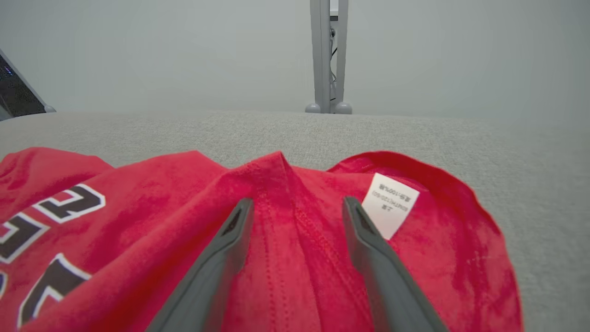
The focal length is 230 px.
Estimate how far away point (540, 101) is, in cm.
42.2
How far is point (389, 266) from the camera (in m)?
0.072
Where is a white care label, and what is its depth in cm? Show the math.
Location: (389, 203)
Edges: (365, 196), (406, 217)
Size in the image = sqrt((406 - 365)^2 + (217 - 196)^2) = 46 px
Actual size: about 2.5 cm
Depth = focal length * actual size / size in the image = 230 * 2.5 / 46 = 12.5 cm
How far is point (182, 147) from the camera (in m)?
0.228
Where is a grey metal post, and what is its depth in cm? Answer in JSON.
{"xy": [328, 55], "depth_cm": 47.2}
